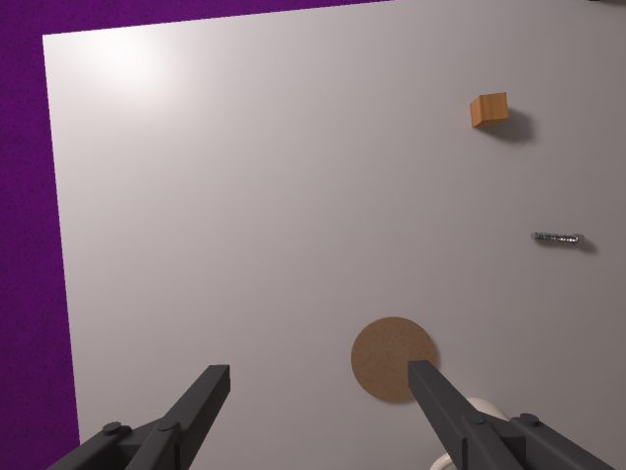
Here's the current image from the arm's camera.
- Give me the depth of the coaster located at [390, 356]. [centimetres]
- 37.0 cm.
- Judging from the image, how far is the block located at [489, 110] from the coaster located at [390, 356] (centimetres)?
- 26.8 cm.
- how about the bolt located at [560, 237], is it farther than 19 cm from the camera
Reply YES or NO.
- YES.
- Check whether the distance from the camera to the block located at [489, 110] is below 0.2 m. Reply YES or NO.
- NO.
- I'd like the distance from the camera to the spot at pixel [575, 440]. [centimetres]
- 36.8 cm.
